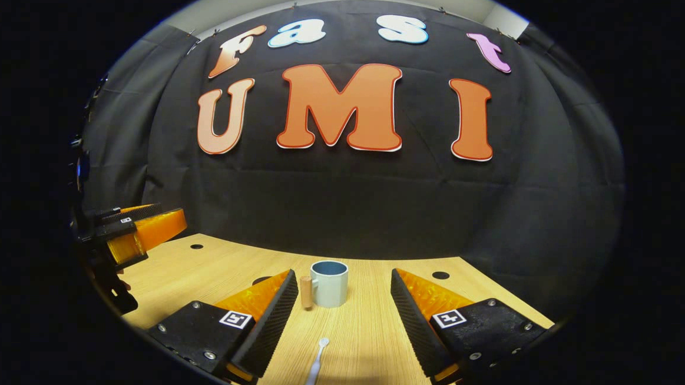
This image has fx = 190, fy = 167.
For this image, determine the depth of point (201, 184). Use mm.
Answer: 577 millimeters.
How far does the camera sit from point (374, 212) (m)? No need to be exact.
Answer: 0.53 meters.
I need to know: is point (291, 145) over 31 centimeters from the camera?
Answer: Yes.
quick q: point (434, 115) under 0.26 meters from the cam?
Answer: No.
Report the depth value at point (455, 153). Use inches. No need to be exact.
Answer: 18 inches.
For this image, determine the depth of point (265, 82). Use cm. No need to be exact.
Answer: 45 centimeters.
